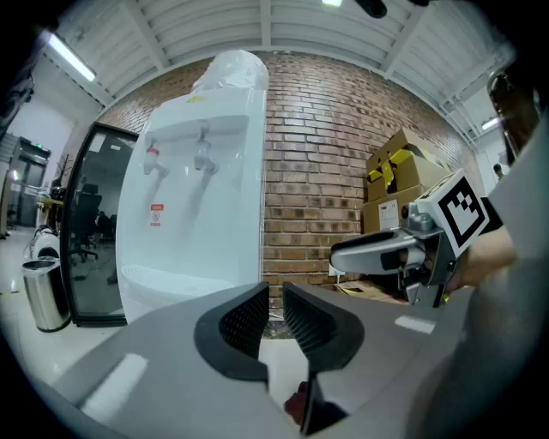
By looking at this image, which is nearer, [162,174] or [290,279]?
[162,174]

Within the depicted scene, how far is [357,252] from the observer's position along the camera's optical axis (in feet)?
0.41

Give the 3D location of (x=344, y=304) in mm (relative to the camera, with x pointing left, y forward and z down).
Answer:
(-42, 62, 51)

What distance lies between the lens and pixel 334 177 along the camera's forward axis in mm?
612

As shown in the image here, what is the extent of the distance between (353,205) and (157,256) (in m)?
0.76

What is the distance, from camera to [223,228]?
0.654ft

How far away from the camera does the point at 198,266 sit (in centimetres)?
19.1

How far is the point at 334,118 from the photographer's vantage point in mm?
658

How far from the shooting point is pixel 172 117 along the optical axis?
7.33 inches

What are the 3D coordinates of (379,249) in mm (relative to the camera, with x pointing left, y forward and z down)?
(-110, 110, 32)

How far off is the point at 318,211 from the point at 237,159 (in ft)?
1.57

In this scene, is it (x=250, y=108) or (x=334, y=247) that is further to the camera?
(x=250, y=108)

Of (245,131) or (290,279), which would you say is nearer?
(245,131)

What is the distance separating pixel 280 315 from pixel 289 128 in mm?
983

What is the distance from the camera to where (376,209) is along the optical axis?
47.9 centimetres

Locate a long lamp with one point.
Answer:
[72, 57]

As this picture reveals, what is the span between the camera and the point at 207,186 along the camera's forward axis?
0.682ft

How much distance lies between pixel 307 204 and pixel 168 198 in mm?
533
